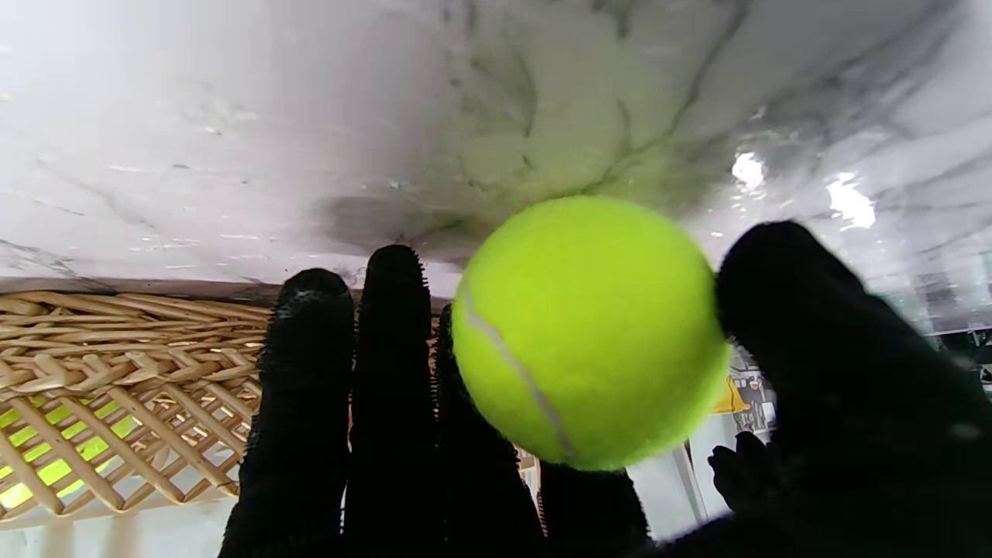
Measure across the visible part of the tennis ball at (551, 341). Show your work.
Physical size ≈ 5.0 cm
Edges: (457, 362), (714, 306)
Size in the image = √((714 - 457)² + (362 - 306)²) = 263 px
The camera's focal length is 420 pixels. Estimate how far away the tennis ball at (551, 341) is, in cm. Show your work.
Distance = focal length × physical size / size in the image = 420 × 5.0 / 263 = 8.0 cm
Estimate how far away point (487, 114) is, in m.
0.074
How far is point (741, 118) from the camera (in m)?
0.080
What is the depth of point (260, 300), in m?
0.188
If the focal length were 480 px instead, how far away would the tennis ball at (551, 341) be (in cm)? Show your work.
Distance = focal length × physical size / size in the image = 480 × 5.0 / 263 = 9.1 cm
